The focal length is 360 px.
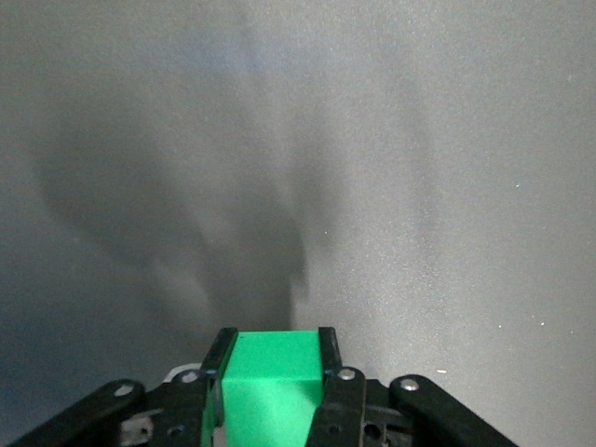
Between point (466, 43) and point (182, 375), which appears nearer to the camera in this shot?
point (182, 375)

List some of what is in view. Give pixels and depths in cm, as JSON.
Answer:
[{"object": "bright green plastic cube", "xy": [270, 387], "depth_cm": 12.1}]

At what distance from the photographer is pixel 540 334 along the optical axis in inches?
7.58

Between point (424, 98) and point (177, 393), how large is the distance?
149mm

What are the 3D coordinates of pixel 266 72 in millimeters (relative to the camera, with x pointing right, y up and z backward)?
(-15, 67, -155)

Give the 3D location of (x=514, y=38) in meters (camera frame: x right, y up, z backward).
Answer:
(0.090, 0.080, -0.151)

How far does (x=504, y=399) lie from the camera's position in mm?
205

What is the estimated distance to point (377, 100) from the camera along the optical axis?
158 millimetres

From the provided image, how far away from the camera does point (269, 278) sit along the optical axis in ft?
0.606

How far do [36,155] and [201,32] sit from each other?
0.314 ft

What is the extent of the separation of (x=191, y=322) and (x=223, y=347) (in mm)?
60

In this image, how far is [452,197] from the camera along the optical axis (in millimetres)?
171

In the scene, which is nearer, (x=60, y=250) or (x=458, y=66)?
(x=458, y=66)

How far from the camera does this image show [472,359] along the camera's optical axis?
0.648 ft

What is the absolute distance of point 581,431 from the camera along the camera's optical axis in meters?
0.211

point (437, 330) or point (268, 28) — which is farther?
point (437, 330)

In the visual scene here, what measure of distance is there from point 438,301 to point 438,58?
0.117 meters

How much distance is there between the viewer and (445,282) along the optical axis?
184 millimetres
